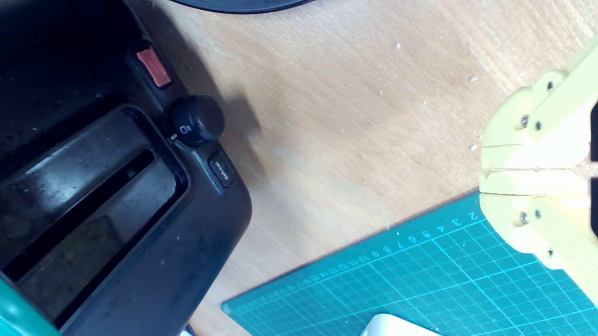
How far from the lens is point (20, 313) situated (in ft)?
0.421

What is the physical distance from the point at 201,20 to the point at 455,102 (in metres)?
0.200

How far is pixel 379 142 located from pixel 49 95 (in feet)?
0.722

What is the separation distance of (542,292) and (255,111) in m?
0.293

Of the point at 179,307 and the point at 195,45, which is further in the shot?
the point at 195,45

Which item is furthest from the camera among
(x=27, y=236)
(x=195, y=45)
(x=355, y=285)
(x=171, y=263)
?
(x=355, y=285)

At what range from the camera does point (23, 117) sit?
0.172m

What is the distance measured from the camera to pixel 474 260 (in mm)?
304

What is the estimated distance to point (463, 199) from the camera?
27.6cm

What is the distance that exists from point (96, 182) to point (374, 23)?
0.650 ft

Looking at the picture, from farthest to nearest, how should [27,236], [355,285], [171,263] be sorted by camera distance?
[355,285]
[171,263]
[27,236]

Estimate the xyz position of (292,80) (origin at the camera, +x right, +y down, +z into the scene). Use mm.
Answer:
(3, -73, 274)

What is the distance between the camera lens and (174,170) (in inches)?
9.68

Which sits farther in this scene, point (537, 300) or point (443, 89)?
point (537, 300)

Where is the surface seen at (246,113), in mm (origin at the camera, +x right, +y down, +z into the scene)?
(-38, -53, 307)

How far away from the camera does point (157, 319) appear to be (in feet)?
0.708

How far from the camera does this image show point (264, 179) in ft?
1.131

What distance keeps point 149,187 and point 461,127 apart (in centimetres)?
21.8

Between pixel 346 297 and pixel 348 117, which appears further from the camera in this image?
pixel 346 297

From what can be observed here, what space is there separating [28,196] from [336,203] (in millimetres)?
234

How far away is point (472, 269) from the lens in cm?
31.1

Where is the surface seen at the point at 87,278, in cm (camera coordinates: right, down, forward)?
(-10.6, 5.6, 18.3)

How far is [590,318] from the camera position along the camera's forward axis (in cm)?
29.5
